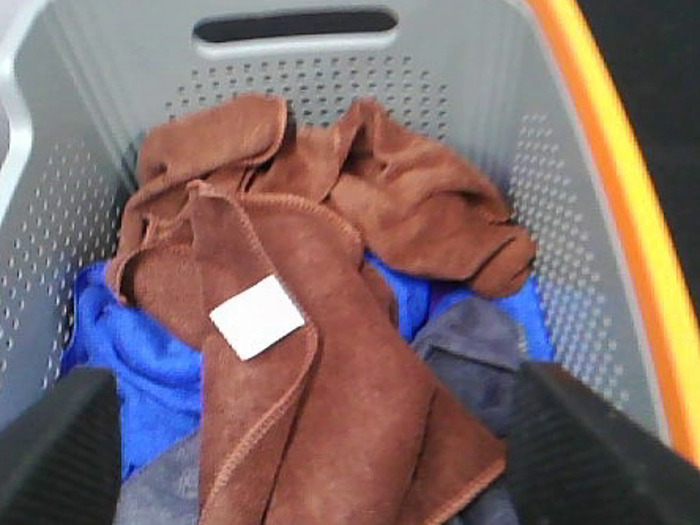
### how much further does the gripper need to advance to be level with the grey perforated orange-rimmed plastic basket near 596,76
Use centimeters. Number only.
21.0

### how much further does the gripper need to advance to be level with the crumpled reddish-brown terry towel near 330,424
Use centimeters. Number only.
17.5

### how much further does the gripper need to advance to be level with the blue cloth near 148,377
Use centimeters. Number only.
22.4

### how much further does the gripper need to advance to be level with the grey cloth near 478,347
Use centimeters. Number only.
23.1

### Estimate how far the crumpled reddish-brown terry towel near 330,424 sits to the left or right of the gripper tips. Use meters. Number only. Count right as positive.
0.011

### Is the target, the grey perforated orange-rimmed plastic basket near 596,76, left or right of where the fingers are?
right

